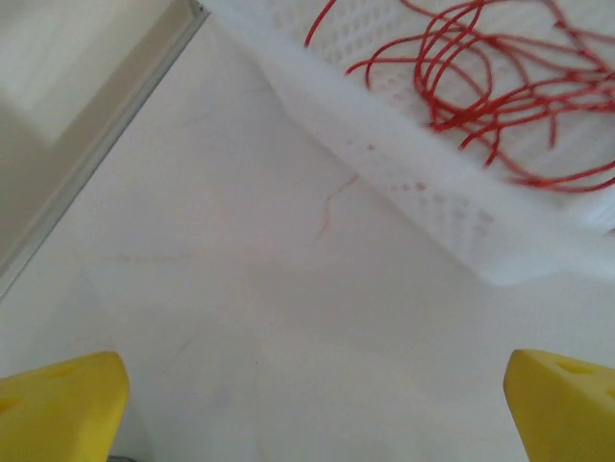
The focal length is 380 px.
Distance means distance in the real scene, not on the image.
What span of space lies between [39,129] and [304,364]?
29.5 centimetres

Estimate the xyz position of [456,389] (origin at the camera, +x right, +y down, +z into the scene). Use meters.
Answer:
(0.069, 0.073, 0.173)

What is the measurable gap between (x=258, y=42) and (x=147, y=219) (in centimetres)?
14.4

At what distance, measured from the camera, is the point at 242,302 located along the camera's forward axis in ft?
0.686

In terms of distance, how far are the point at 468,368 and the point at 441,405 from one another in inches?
0.87

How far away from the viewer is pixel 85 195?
0.269 metres

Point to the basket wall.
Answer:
(432,192)

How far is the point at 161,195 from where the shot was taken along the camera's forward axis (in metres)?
0.259

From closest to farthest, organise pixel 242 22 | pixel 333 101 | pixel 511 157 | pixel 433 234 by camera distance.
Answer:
pixel 333 101
pixel 242 22
pixel 433 234
pixel 511 157

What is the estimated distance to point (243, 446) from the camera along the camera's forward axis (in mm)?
171

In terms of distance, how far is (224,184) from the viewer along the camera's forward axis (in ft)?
0.844

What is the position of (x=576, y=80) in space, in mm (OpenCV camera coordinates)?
(187, -105, 261)

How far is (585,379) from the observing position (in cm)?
7.3

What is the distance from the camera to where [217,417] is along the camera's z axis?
0.179m

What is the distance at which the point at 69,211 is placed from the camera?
10.33 inches

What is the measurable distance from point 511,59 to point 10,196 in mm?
403

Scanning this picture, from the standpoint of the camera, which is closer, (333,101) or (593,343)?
(333,101)

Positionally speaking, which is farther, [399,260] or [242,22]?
[399,260]
